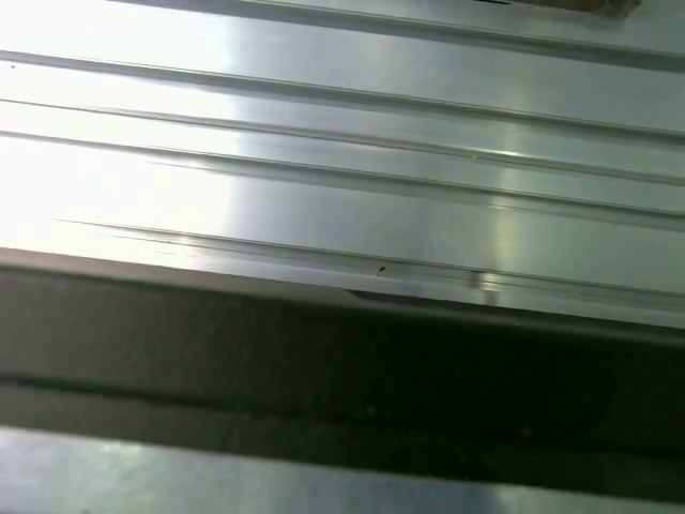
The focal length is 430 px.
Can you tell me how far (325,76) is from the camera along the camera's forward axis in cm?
20.7

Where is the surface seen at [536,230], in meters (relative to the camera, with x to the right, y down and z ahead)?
(0.096, -0.016, 0.208)

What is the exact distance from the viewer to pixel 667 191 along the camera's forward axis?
20.8cm

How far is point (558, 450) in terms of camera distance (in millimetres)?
182

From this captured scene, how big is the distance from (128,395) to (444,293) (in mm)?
150

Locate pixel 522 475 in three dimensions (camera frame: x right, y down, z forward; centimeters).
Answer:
(7.8, 9.1, 18.0)

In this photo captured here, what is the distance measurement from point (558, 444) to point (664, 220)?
12.2 centimetres

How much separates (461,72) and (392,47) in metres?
0.036

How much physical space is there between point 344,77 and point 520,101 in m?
0.088

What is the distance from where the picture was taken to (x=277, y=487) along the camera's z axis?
6.98 inches

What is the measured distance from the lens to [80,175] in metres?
0.208

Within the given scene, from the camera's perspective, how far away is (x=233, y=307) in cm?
18.8

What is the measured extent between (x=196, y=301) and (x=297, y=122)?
98 mm

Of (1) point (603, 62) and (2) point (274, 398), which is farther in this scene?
(1) point (603, 62)

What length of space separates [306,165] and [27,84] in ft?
0.469

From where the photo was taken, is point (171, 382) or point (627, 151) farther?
point (627, 151)

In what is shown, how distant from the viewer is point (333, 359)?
0.185 m

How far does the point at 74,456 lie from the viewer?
18.0 cm

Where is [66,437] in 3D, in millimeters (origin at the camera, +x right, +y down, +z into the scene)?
(-118, 75, 181)

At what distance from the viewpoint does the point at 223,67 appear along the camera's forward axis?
0.206 metres

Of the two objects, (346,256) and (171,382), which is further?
(346,256)
